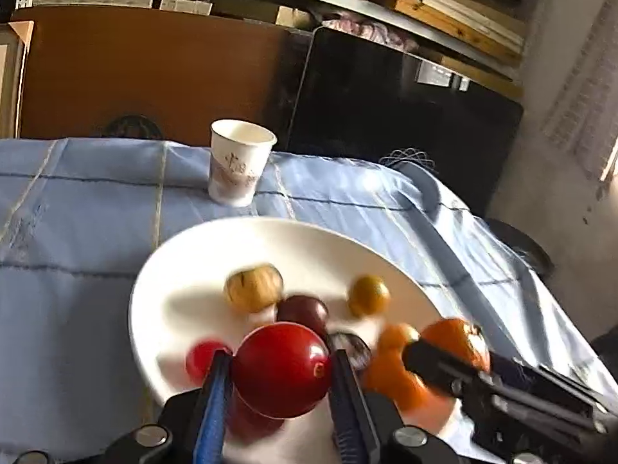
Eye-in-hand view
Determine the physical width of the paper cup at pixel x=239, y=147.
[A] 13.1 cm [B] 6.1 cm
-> [B]
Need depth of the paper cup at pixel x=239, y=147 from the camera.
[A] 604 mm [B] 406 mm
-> [B]
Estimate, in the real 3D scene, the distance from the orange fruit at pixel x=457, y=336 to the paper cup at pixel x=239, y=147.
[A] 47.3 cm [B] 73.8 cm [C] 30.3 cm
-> [C]
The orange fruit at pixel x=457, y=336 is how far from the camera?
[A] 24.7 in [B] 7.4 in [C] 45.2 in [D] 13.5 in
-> [B]
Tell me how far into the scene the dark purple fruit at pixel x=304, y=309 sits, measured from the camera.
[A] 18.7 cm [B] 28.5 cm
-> [B]
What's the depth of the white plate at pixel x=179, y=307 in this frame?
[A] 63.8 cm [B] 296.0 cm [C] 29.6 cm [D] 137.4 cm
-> [C]
